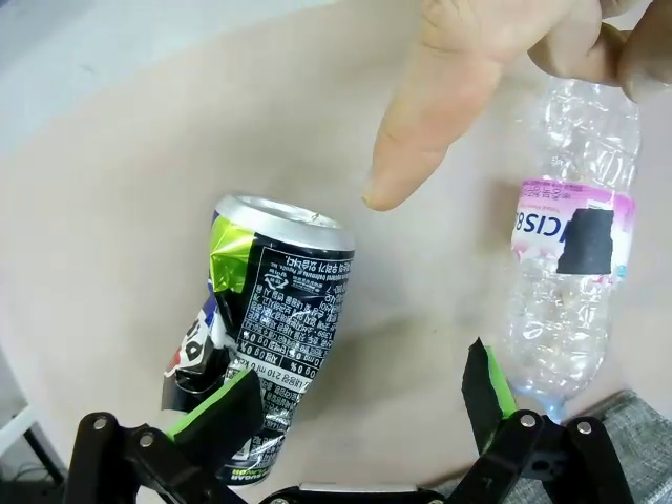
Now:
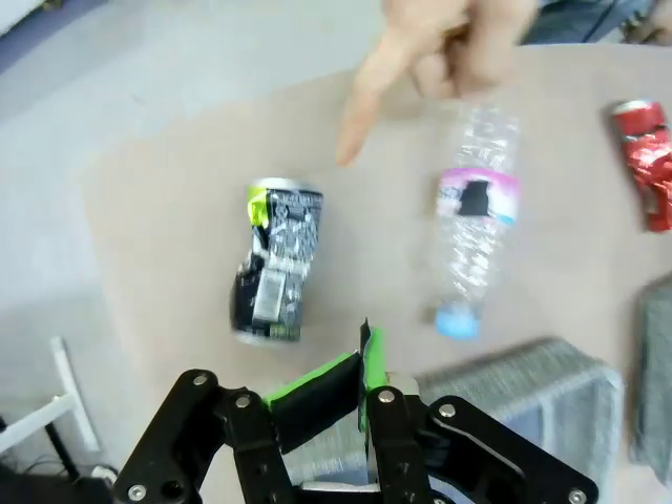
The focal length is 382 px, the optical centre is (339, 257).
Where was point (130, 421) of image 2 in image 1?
hidden
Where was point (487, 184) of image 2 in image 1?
[609, 220]
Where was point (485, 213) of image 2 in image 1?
[604, 271]
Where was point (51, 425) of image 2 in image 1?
[29, 432]
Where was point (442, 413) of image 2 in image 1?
on the gripper
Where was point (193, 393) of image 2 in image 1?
on the gripper
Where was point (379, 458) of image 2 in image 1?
on the gripper
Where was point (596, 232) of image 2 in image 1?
out of view
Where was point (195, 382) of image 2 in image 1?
on the gripper
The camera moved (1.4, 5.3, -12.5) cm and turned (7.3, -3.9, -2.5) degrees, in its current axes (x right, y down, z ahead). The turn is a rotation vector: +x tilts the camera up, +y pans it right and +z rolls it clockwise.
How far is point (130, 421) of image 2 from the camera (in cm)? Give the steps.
Same point in image 1: hidden, so can't triangulate
Depth by eye ~ 117.1 cm
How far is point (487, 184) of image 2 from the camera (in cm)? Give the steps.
Same point in image 1: (609, 220)
Lens distortion: too large to triangulate
Depth by eye ~ 23.5 cm
